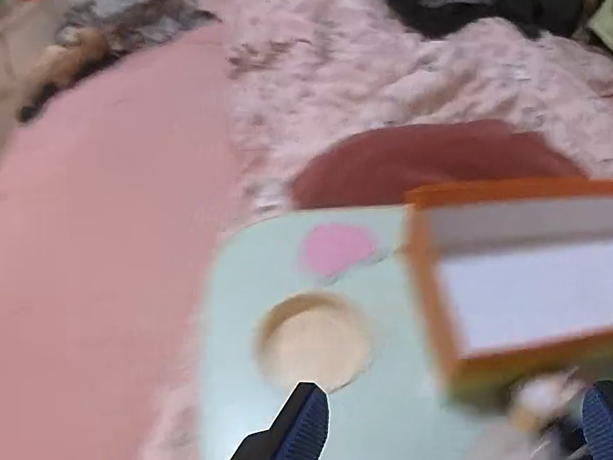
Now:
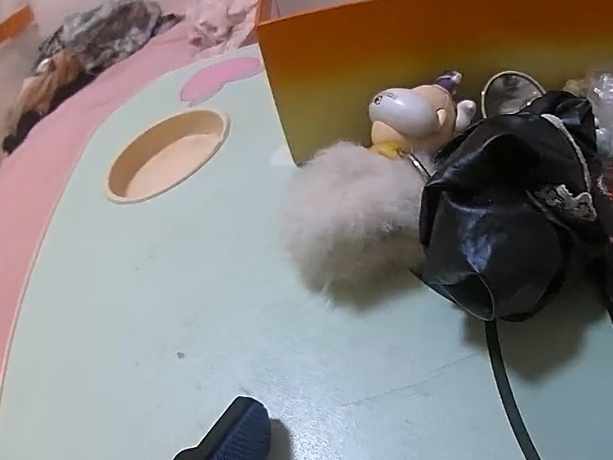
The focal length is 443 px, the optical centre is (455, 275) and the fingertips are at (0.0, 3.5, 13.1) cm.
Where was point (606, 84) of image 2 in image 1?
out of view
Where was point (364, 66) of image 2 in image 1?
[509, 366]
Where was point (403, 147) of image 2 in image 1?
[535, 427]
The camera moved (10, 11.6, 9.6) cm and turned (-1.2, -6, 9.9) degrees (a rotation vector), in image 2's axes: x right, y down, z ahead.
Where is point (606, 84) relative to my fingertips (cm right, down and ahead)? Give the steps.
Match in image 1: out of view, so can't triangulate
Depth by eye ≈ 15.9 cm
Right of the camera ≈ 6.1 cm
Down from the camera ≈ -7.6 cm
Offset = (right, down, depth) − fingertips = (6.1, -7.6, 15.9) − (0.0, 3.5, 13.1) = (6.1, -11.1, 2.8) cm
If I closed now, would that point be between the fingertips? no
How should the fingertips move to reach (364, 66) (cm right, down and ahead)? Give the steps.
Match in image 1: (509, 366)
Lens distortion: too large to triangulate
Depth by eye ≈ 15.1 cm
Right of the camera ≈ -3.4 cm
Down from the camera ≈ -7.8 cm
Offset = (right, down, depth) − fingertips = (-3.4, -7.8, 15.1) − (0.0, 3.5, 13.1) = (-3.4, -11.3, 2.0) cm
If I closed now, would that point be between the fingertips? no
